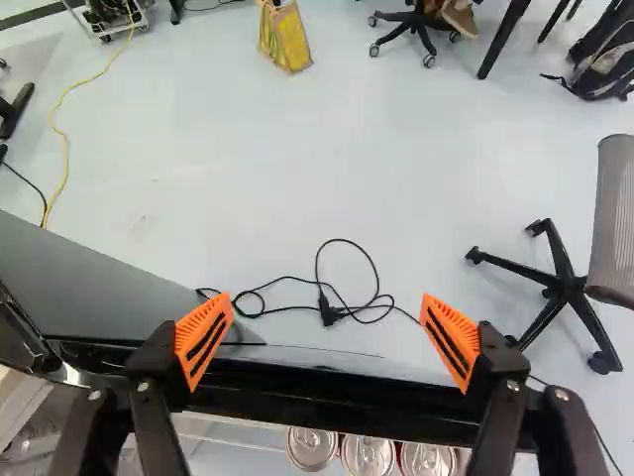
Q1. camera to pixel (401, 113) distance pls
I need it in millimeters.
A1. approx. 1435 millimeters

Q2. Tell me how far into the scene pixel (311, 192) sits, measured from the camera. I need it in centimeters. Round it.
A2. approx. 125 centimeters

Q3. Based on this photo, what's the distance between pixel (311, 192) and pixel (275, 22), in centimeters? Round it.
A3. approx. 111 centimeters

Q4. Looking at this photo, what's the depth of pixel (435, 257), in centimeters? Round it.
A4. approx. 108 centimeters

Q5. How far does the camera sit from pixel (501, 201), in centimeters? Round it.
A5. approx. 118 centimeters

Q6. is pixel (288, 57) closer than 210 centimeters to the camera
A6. yes

